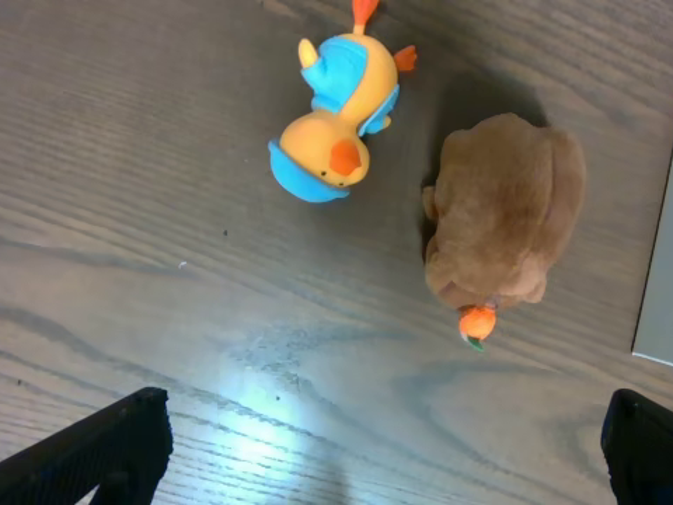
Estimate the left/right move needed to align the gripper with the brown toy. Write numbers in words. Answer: Six centimetres to the right.
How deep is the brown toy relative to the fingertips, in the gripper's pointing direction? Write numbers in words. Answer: Fourteen centimetres.
